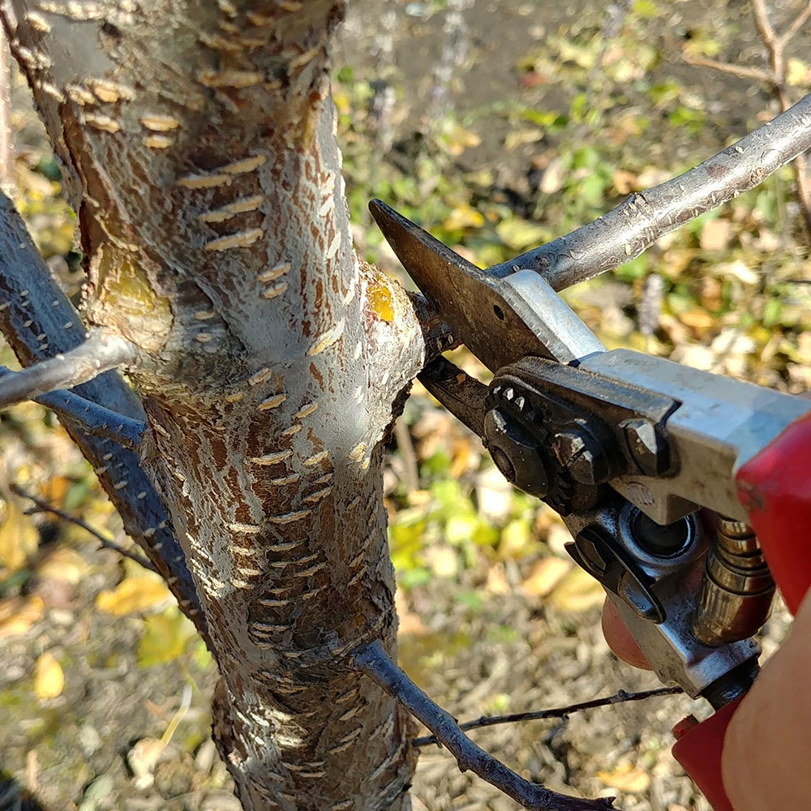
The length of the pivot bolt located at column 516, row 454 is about 0.02 m.
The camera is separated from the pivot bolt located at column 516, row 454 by 0.25 m.
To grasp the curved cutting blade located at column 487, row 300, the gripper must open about 0.02 m.
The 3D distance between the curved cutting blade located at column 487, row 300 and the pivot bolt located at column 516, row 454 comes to 0.03 m.
